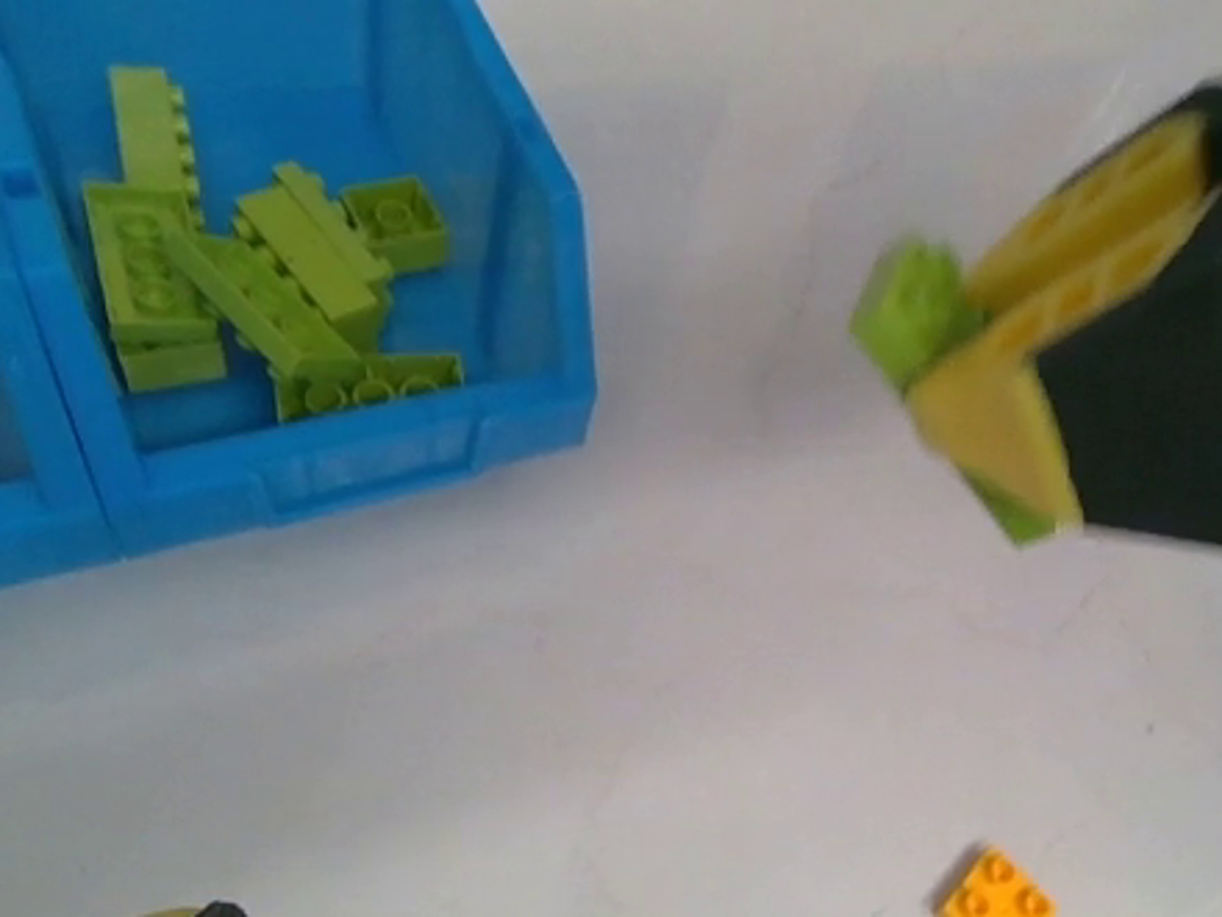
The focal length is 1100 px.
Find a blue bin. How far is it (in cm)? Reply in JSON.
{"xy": [317, 29], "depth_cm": 44.9}
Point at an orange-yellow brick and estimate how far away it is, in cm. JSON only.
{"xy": [998, 910], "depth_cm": 37.1}
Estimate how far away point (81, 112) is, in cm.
42.2
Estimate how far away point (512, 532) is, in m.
0.397
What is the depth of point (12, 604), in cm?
33.3
